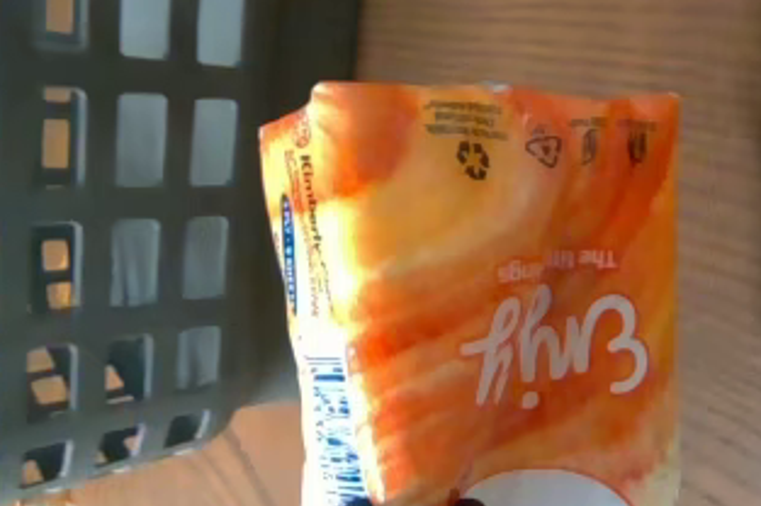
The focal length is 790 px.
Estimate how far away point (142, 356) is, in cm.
24.4
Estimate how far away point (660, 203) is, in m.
0.10
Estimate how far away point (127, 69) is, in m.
0.21
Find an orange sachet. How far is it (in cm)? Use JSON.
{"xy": [475, 200], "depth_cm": 8.6}
